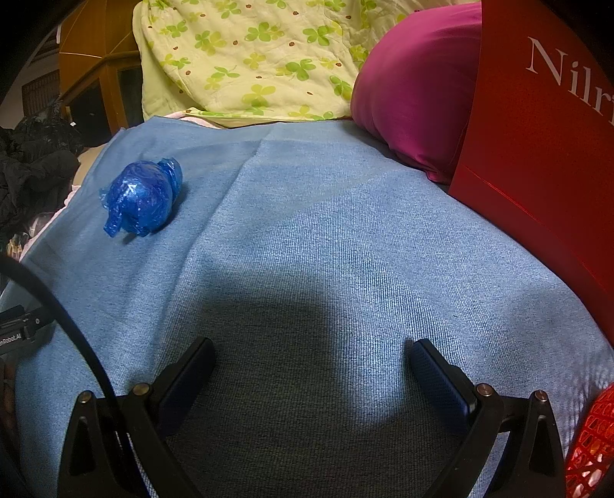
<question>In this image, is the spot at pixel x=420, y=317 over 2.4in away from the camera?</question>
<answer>Yes</answer>
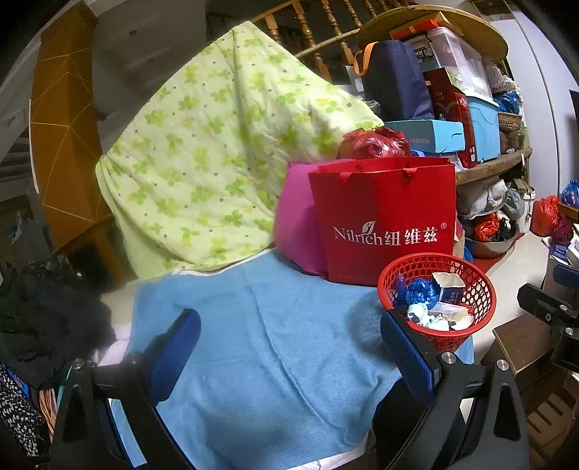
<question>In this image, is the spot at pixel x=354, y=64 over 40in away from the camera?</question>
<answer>No</answer>
